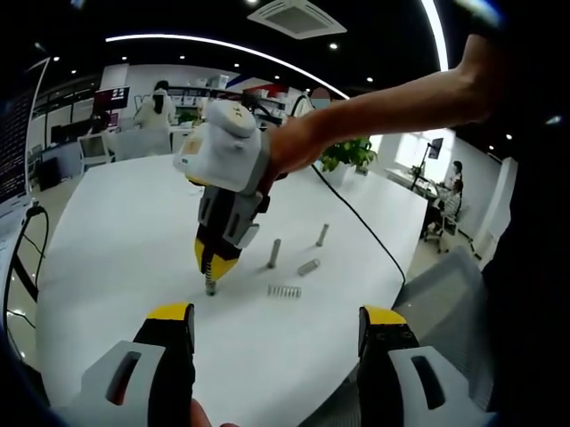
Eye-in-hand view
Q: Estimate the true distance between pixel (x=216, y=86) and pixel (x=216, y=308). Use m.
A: 6.204 meters or so.
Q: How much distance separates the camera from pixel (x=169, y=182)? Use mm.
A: It's roughly 567 millimeters from the lens.
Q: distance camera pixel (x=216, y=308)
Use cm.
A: I'd say 23.6 centimeters.
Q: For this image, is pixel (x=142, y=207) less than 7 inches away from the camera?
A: No.
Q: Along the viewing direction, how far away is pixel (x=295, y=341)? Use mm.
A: The camera is 215 millimeters from pixel (x=295, y=341).
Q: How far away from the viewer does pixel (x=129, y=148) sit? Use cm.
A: That's 81.9 centimeters.
